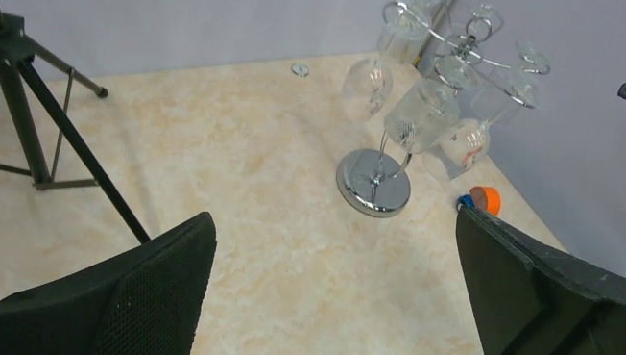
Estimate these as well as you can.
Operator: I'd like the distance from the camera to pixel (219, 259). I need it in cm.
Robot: It's about 61.6 cm away.
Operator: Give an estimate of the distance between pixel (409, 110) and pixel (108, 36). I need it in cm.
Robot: I'd say 52.0 cm.
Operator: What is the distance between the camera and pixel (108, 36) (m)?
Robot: It's 0.699 m away.
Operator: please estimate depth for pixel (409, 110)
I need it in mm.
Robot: I'd say 504 mm.
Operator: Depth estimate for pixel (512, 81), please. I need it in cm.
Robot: I'd say 49.9 cm.
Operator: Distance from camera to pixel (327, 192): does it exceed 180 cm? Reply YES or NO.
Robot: NO
